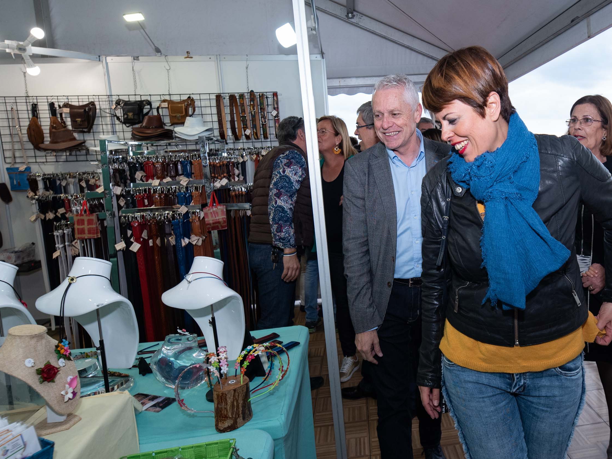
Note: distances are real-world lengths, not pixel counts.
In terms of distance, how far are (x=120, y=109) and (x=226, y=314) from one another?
3340 mm

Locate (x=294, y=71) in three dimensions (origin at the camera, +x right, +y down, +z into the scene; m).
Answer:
(-0.13, -1.70, 4.70)

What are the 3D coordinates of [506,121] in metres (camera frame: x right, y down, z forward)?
(0.49, -0.26, 1.07)

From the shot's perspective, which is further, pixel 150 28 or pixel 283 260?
pixel 150 28

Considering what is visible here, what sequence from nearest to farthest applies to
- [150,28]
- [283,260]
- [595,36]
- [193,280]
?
[193,280] → [283,260] → [595,36] → [150,28]

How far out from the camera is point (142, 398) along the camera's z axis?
4.64ft

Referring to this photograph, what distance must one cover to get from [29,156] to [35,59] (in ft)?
3.36

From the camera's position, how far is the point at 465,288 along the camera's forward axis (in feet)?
3.71

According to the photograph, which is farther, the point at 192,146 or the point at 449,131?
the point at 192,146

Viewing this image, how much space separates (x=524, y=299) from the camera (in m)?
1.00

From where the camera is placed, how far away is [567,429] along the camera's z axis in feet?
3.63

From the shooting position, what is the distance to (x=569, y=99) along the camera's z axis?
4.63m

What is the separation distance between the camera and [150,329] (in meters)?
3.23

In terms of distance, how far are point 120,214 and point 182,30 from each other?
367 centimetres

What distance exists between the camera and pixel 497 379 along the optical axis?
1094 mm

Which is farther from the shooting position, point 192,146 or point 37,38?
point 192,146

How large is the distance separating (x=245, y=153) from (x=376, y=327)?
271cm

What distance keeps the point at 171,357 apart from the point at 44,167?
151 inches

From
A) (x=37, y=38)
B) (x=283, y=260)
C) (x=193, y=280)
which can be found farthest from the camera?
(x=37, y=38)

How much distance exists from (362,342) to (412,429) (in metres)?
1.11

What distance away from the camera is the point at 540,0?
438 centimetres

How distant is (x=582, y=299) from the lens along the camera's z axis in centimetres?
111

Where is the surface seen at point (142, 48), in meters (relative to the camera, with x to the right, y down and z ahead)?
(-2.17, -2.40, 5.74)
